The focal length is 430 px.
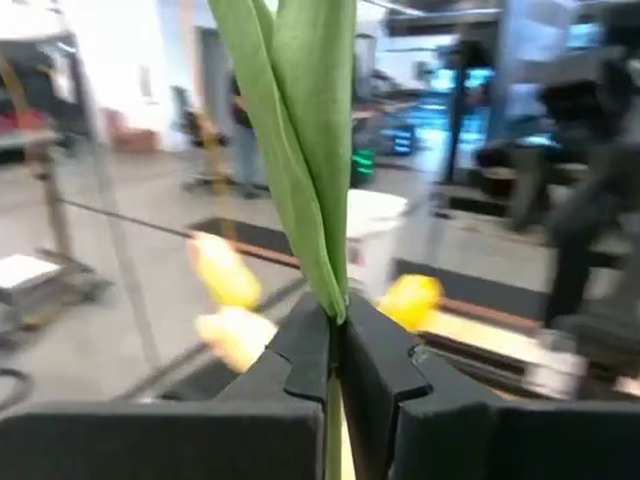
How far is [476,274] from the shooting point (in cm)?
294.2

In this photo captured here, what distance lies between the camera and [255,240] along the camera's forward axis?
11.521ft

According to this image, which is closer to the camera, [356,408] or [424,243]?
[356,408]

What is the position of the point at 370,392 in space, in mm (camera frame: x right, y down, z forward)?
(8, 26, 75)

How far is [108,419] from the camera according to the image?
0.033 meters

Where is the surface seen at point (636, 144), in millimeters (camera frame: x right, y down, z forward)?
(240, -72, 341)

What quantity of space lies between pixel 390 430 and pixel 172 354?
2256mm

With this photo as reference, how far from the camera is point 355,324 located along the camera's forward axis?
0.282 feet

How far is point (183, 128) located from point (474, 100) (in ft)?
16.782

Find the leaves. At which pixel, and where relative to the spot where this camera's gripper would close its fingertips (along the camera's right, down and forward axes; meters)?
(303,122), offset (-0.006, -0.044, -0.023)

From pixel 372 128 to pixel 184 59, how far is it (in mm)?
2651

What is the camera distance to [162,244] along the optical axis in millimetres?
3389

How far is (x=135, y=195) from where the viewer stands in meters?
4.618

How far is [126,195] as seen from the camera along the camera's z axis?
4.602 meters

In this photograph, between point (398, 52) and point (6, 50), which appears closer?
point (6, 50)

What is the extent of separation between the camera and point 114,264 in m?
2.957

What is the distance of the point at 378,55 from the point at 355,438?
552.6 centimetres

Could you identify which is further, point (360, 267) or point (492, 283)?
point (492, 283)
